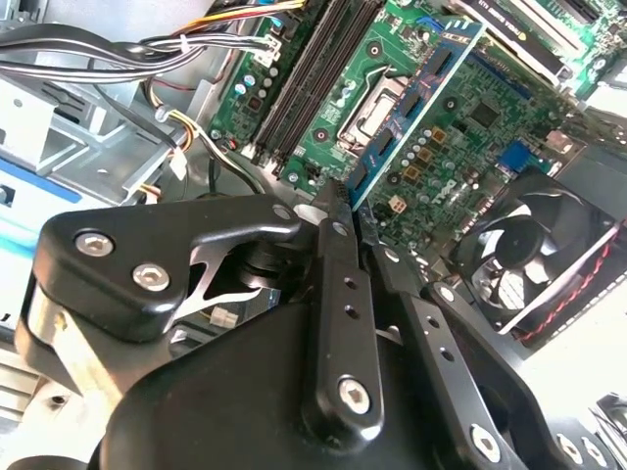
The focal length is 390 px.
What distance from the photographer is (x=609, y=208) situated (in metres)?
0.245

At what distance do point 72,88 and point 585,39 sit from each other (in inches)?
14.32

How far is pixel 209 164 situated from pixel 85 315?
10.85 inches

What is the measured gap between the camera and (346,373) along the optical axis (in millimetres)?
68

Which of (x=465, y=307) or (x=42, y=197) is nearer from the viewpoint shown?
(x=465, y=307)

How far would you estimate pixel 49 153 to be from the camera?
0.188m

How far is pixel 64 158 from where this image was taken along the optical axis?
7.58 inches

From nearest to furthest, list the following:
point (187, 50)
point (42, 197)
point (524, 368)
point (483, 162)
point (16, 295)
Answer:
1. point (524, 368)
2. point (42, 197)
3. point (16, 295)
4. point (187, 50)
5. point (483, 162)

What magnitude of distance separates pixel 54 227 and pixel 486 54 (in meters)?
0.274

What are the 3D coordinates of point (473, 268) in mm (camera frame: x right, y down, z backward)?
(122, 28, -293)

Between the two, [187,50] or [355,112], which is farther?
[355,112]

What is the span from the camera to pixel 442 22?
0.256m

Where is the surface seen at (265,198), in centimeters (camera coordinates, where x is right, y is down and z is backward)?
(-1.4, -1.0, -12.0)

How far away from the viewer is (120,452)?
5.1cm

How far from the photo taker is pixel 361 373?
0.230 feet

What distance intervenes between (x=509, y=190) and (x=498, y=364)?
8.82 inches

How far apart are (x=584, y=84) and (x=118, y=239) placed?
1.182 feet

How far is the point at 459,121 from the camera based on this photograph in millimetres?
315

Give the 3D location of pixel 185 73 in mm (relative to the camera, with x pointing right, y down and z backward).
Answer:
(-100, -124, -304)

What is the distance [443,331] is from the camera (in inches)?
3.64

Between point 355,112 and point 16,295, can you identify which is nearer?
point 16,295

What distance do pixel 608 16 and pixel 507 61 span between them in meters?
0.114

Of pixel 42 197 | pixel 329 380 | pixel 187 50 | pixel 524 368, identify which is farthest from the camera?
pixel 187 50
